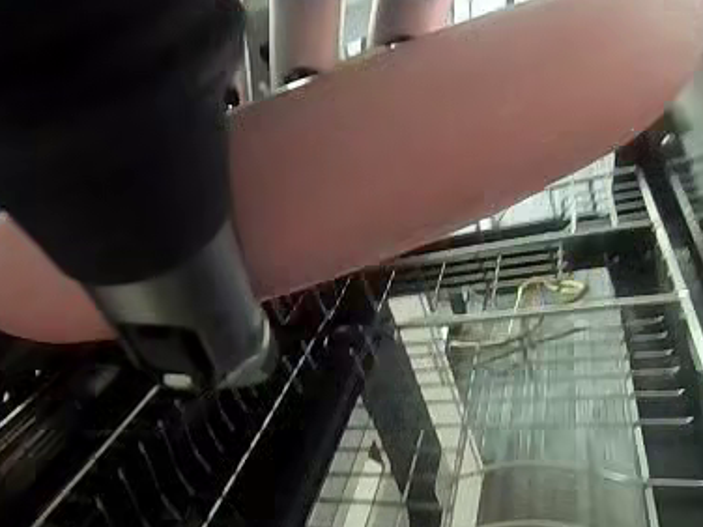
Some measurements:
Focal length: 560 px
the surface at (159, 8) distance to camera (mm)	47
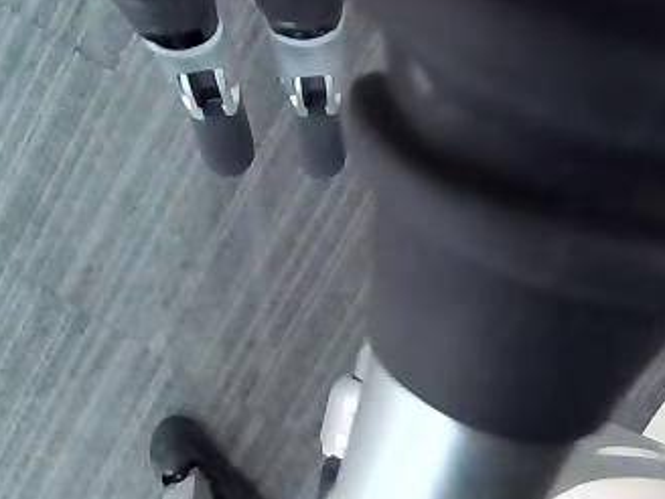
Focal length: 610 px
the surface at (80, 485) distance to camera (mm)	646
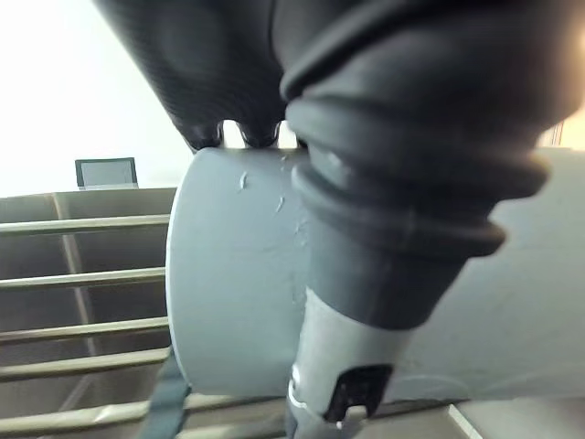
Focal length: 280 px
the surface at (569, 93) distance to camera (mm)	46
